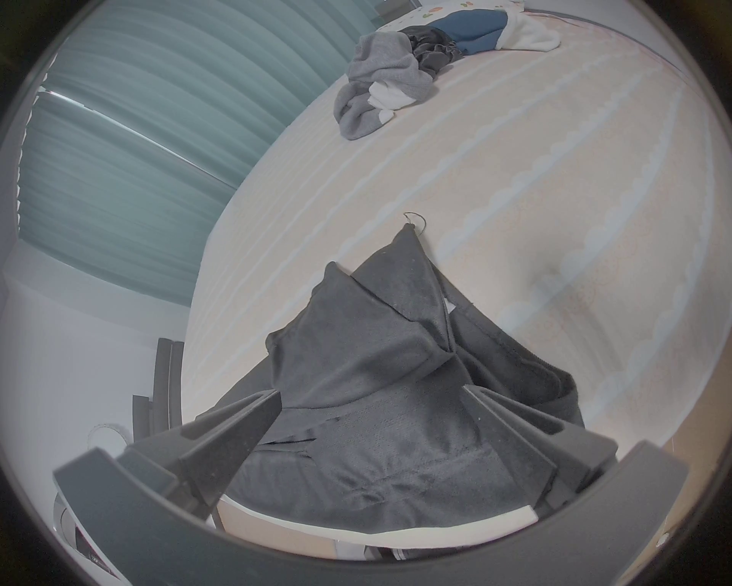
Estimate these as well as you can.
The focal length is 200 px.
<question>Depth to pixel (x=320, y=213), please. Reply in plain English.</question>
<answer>From the lens, pixel (x=320, y=213) is about 11.1in away.</answer>
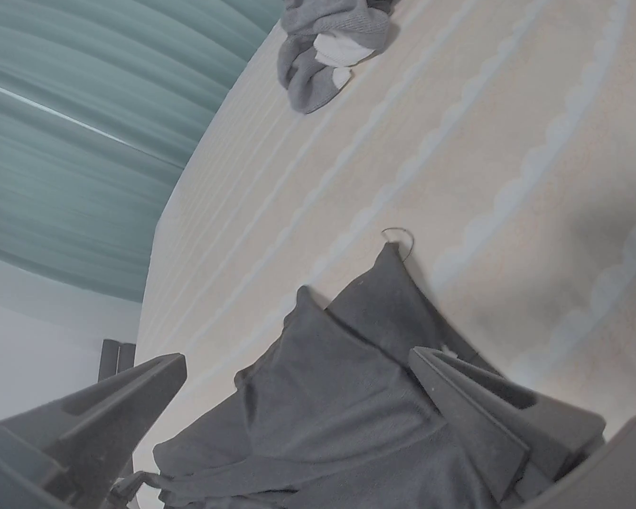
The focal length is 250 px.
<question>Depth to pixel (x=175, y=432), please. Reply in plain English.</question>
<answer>From the lens, pixel (x=175, y=432) is about 14.8in away.</answer>
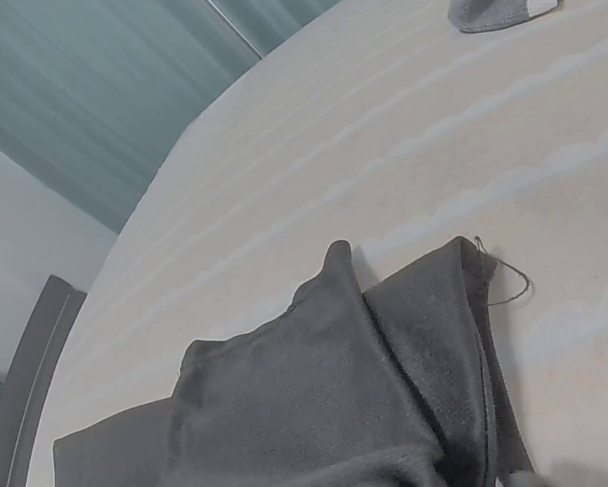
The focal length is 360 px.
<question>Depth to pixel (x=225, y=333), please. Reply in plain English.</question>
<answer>From the lens, pixel (x=225, y=333) is about 10.5in away.</answer>
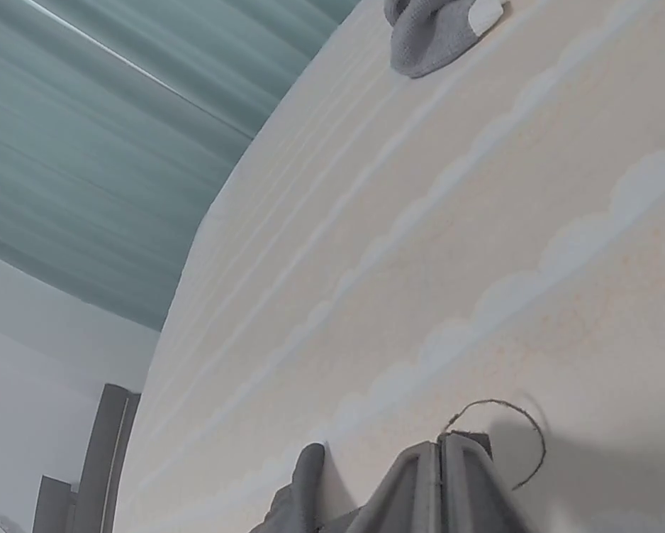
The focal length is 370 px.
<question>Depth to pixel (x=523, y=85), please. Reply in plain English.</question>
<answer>From the lens, pixel (x=523, y=85) is about 5.8in away.</answer>
